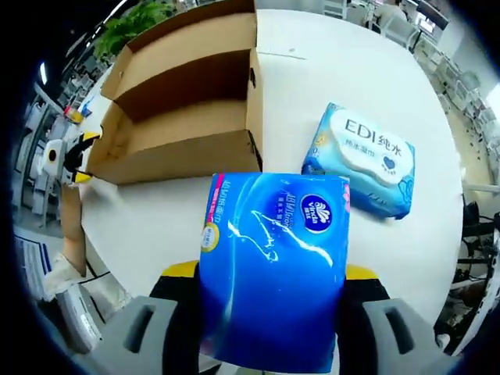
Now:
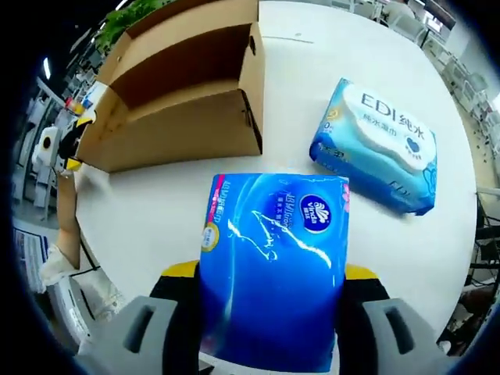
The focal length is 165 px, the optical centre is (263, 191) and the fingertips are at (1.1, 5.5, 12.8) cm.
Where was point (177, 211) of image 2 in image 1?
[185, 222]
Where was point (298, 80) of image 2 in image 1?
[292, 99]
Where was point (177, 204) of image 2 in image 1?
[185, 216]
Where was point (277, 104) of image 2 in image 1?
[274, 124]
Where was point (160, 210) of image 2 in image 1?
[169, 221]
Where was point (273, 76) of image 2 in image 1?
[270, 96]
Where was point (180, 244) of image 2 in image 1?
[187, 251]
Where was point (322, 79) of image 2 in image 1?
[315, 97]
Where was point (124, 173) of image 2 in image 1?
[133, 186]
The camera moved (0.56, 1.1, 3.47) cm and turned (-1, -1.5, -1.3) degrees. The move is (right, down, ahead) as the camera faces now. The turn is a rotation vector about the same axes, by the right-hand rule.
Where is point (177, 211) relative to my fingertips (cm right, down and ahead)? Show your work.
Match in image 1: (185, 222)
Lens distortion: too large to triangulate
Depth ≈ 16.5 cm
Right of the camera ≈ -9.6 cm
Down from the camera ≈ 2.3 cm
Offset = (right, down, depth) − fingertips = (-9.6, 2.3, 16.5) − (1.1, 5.5, 12.8) = (-10.7, -3.2, 3.7) cm
Would the fingertips close on that exact spot? no
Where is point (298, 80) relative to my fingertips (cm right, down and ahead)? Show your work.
Match in image 1: (292, 99)
Lens distortion: too large to triangulate
Depth ≈ 19.4 cm
Right of the camera ≈ 5.0 cm
Down from the camera ≈ -16.0 cm
Offset = (right, down, depth) − fingertips = (5.0, -16.0, 19.4) − (1.1, 5.5, 12.8) = (3.9, -21.5, 6.6) cm
Would the fingertips close on that exact spot? no
